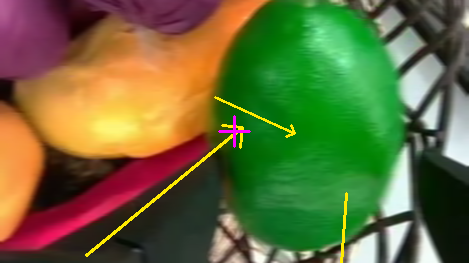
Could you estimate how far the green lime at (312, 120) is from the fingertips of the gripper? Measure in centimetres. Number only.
1.6
